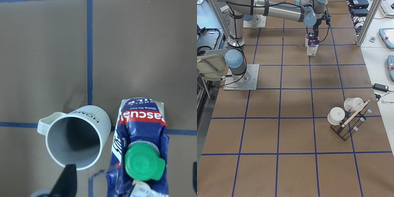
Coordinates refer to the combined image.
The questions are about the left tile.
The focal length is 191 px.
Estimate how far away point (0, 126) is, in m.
0.393
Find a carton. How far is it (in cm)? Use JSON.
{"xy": [141, 152], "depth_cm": 16.5}
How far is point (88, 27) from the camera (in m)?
0.340
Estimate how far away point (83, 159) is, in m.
0.302
